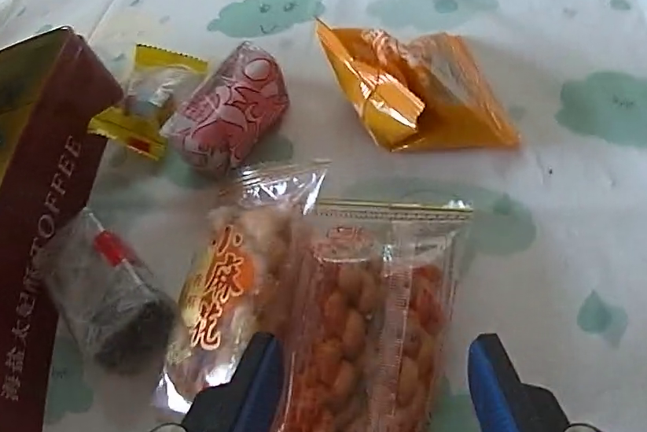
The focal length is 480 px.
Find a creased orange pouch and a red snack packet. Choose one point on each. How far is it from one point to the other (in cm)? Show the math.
Creased orange pouch: at (419, 96), depth ≈ 16.9 cm
Red snack packet: at (240, 103), depth ≈ 17.7 cm
Difference in the image plane ≈ 6.7 cm
Depth difference = 17.7 - 16.9 = 0.8 cm
Straight-line distance = √(difference in the image plane² + depth difference²) = √(6.7² + 0.8²) = 6.7 cm
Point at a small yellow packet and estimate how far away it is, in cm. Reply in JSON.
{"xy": [166, 78], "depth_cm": 21.0}
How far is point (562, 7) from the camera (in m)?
0.213
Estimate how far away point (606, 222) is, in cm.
16.0
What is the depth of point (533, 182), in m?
0.172
